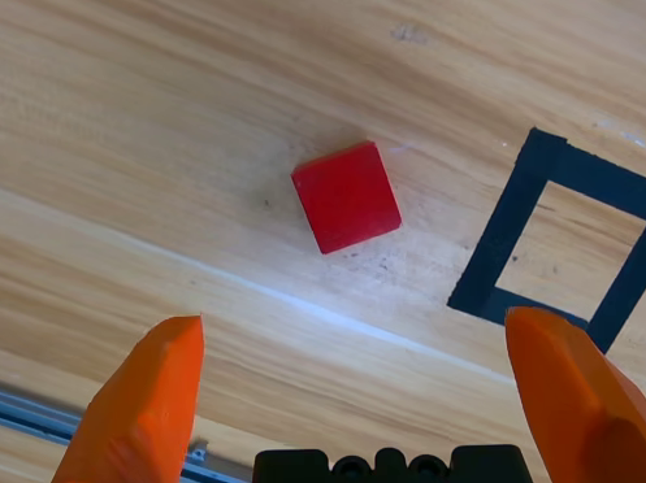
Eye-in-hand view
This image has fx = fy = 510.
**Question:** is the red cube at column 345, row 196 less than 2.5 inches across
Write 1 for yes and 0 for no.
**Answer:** 1

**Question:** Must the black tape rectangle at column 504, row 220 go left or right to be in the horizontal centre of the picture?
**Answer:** left

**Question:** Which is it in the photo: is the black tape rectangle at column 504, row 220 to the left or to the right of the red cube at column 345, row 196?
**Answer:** right

